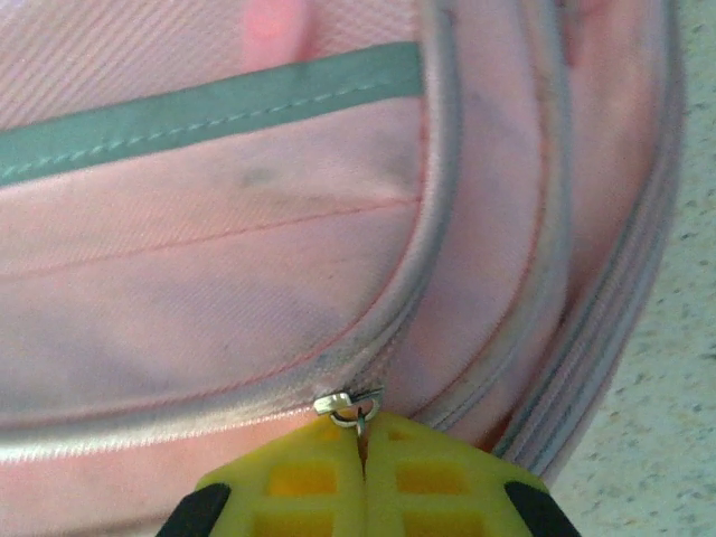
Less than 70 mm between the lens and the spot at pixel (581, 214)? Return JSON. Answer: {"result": false}
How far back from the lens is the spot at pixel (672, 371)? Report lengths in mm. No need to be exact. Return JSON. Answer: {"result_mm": 163}
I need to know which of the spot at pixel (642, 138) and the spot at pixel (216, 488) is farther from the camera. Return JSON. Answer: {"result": "spot at pixel (642, 138)"}
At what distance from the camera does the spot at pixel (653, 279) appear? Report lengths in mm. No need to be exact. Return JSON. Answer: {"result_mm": 161}
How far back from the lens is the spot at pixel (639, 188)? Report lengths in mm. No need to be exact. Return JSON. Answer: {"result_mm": 156}
